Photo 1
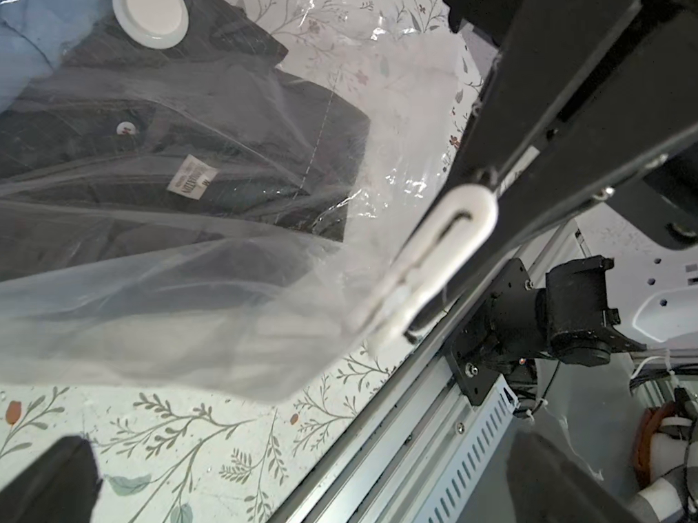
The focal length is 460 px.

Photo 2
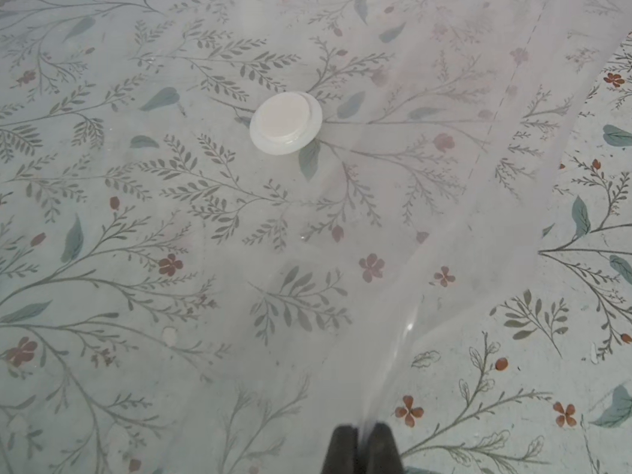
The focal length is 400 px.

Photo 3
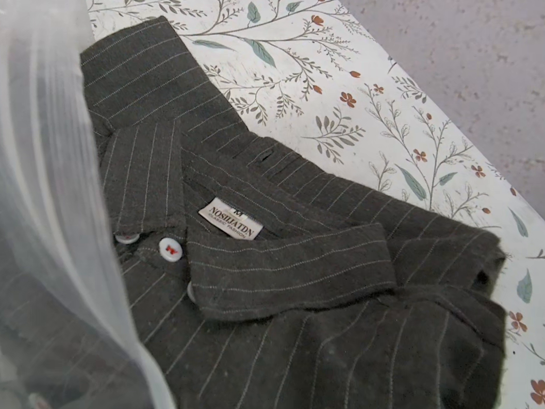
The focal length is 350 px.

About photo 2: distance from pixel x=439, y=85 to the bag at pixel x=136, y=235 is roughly 234 mm
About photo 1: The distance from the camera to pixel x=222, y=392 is 331 mm.
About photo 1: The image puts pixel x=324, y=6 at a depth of 460 mm.
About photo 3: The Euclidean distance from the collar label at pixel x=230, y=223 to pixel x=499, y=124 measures 373 mm.
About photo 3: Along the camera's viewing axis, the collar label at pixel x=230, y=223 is 211 mm out.
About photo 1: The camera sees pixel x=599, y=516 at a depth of 79 mm.
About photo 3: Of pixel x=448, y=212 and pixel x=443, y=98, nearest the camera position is pixel x=448, y=212.
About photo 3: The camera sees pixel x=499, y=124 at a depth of 456 mm.
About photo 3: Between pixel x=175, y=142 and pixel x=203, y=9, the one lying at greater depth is pixel x=203, y=9.
